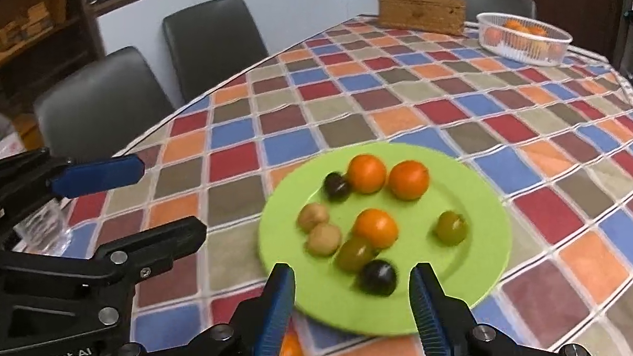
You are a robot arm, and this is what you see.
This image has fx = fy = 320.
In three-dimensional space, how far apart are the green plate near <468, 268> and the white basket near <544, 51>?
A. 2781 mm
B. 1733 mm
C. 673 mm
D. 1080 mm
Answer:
C. 673 mm
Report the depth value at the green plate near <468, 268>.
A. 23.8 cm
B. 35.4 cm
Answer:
A. 23.8 cm
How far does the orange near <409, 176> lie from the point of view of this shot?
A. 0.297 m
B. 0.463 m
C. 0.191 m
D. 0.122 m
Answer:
A. 0.297 m
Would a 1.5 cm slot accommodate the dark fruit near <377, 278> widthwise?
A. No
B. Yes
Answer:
A. No
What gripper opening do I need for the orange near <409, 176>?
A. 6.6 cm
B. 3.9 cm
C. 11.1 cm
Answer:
B. 3.9 cm
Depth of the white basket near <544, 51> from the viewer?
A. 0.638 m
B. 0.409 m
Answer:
A. 0.638 m
